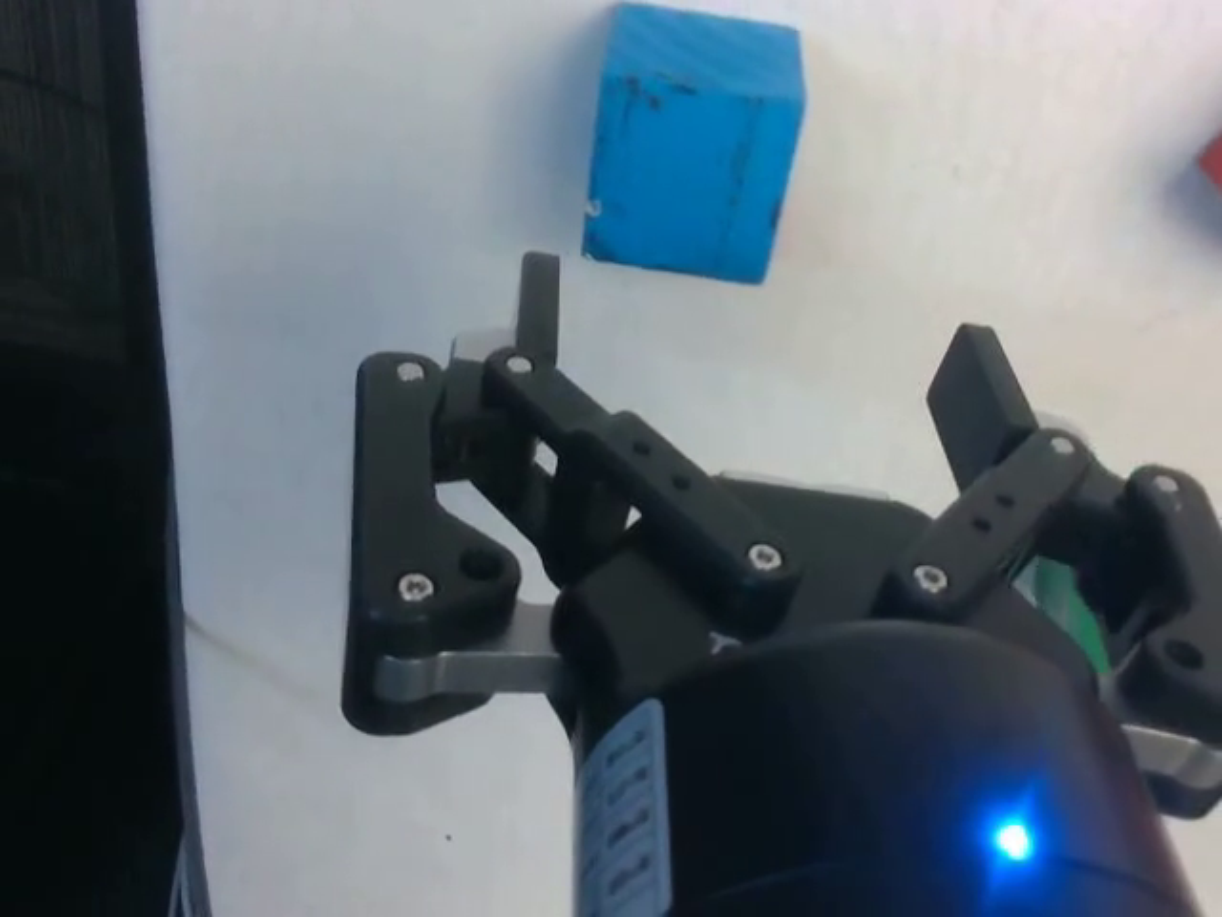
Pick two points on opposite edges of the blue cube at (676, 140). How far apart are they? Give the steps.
Real span ≈ 4.9 cm
Opposite edges: (595, 128), (794, 158)
Span in the image = √((794 − 595)² + (158 − 128)²) = 201 px
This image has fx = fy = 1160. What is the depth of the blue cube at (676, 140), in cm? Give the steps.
Depth = focal length × real span ÷ span in the image = 1160 × 4.9 ÷ 201 = 28.3 cm
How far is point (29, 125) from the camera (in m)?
1.29
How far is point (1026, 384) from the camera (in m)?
0.38
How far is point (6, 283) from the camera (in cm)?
141.1
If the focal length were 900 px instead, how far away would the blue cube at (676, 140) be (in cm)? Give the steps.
Depth = focal length × real span ÷ span in the image = 900 × 4.9 ÷ 201 = 21.9 cm
